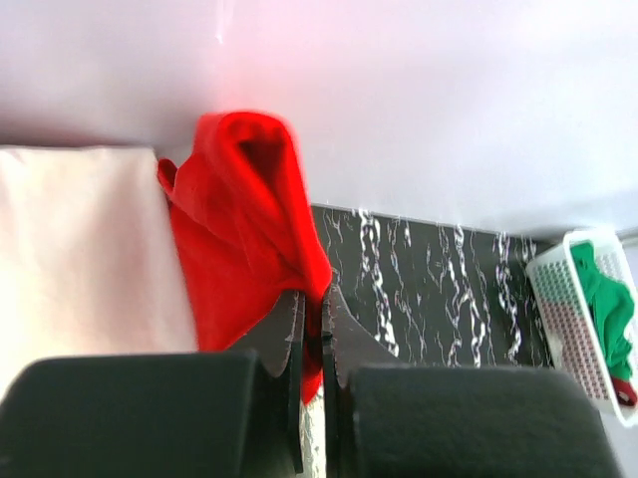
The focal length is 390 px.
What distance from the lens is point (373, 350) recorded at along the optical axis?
0.275 ft

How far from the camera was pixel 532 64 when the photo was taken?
0.281 meters

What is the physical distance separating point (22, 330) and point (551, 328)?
32.50 inches

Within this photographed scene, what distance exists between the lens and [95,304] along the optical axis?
297 mm

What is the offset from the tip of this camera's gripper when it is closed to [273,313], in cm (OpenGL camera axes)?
(-1.1, -0.1, 4.0)

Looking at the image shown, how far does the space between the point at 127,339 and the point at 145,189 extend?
124 millimetres

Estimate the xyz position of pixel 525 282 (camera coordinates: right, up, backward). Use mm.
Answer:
(419, -81, -788)

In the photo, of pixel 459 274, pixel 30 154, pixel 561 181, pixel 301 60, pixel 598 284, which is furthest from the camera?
pixel 598 284

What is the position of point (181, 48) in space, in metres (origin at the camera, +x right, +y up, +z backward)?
(-0.087, 0.122, -0.242)

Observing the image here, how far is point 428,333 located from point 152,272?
0.426 m

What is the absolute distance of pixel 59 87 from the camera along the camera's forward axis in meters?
0.266

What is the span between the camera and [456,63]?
0.901 ft

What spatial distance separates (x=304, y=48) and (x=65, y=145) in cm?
23.6

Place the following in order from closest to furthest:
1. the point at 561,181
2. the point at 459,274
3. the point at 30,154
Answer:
the point at 30,154 → the point at 561,181 → the point at 459,274

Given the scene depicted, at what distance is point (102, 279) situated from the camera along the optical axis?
30.3 cm

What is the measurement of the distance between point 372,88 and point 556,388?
0.295 meters

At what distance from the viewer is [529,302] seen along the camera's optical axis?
779mm

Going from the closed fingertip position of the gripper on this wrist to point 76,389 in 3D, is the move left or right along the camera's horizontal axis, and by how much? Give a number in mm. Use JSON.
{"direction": "left", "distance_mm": 19}

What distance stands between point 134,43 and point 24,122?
141mm

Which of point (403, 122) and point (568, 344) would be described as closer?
point (403, 122)

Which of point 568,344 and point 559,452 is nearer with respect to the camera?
point 559,452

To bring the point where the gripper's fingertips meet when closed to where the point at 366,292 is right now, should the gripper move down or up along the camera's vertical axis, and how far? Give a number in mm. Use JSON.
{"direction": "down", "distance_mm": 51}

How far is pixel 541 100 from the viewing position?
32.8 cm

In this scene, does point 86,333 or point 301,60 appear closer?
point 301,60

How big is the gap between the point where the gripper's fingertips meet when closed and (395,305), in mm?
443

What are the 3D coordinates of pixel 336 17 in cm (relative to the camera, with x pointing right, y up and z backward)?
(0.9, 13.3, -22.7)

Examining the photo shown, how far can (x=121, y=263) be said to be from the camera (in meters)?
0.311
